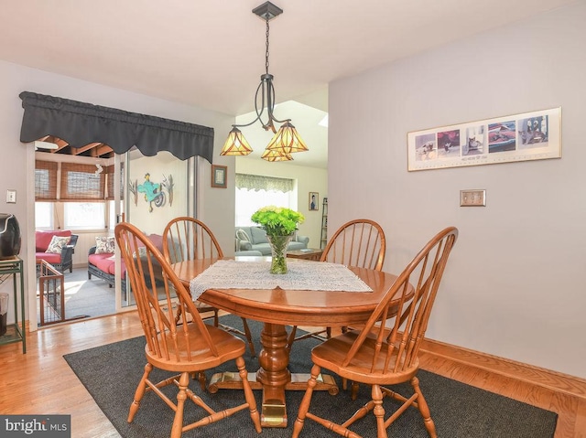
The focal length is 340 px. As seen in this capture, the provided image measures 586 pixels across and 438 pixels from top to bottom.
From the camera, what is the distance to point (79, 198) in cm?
662

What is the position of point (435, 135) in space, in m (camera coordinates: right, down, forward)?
(1.09, -0.64, 2.62)

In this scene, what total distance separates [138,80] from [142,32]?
3.18 feet

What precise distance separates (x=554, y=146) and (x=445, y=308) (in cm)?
130

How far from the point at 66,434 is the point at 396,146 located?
2791 mm

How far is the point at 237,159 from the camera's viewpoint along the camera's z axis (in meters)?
7.48

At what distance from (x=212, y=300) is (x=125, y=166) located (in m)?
2.59

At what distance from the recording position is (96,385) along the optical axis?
2020 millimetres

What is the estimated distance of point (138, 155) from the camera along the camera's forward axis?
3666 mm

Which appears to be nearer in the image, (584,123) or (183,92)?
(584,123)

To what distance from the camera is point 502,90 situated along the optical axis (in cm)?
231

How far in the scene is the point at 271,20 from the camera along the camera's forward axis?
221 centimetres

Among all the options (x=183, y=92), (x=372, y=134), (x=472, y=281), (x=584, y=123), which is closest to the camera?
(x=584, y=123)

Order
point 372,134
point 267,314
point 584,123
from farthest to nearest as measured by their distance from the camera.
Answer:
1. point 372,134
2. point 584,123
3. point 267,314

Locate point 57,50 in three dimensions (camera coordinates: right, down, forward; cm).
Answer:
(-181, -129, 263)

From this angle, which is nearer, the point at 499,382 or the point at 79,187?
the point at 499,382

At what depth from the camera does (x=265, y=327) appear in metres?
1.86

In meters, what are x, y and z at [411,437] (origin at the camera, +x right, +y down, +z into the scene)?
(0.55, 1.01, 1.58)

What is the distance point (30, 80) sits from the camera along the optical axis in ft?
9.59

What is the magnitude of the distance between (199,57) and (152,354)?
2262 millimetres

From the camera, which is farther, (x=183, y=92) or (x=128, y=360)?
(x=183, y=92)

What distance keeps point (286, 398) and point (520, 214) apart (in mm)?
1868

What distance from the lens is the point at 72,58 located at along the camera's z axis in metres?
2.77
